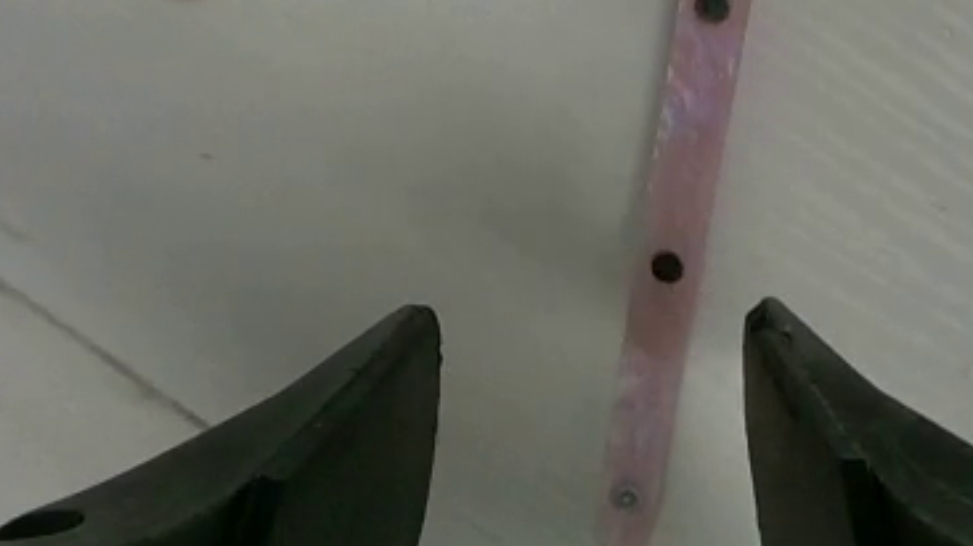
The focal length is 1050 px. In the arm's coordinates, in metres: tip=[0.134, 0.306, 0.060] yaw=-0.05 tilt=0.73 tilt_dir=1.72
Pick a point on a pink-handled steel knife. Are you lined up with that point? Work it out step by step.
Pink-handled steel knife: at (677, 186)
Where the gripper would land if lowered vertically: (633, 267)
Error right in the image ≈ 0.008 m
Error up in the image ≈ 0.014 m
Image right, in the arm's axes = (cos(yaw), sin(yaw)) = (cos(-0.05), sin(-0.05)) = (0.999, -0.050)
Image up, in the arm's axes = (-sin(yaw), cos(yaw)) = (0.050, 0.999)
Move = error right × image right + error up × image up = 0.008 × (0.999, -0.050) + 0.014 × (0.050, 0.999) = (0.009, 0.014) m
New position = tip + move = (0.134, 0.306) + (0.009, 0.014) = (0.143, 0.320) m
Length of the move = √(0.009² + 0.014²) = 0.017 m
Lined up (within 0.02 m)? 0.017 < 0.02, so yes
